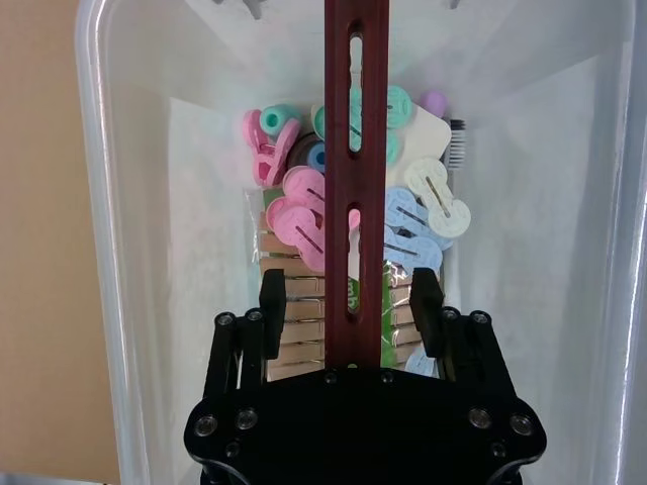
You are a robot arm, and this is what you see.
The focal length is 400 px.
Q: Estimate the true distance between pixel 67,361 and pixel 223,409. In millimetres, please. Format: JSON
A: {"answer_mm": 340}
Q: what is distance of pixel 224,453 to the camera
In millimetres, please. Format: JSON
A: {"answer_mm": 101}
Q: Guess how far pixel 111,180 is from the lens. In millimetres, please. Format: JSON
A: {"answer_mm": 170}
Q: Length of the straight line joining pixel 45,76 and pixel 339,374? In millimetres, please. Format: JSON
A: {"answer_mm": 350}
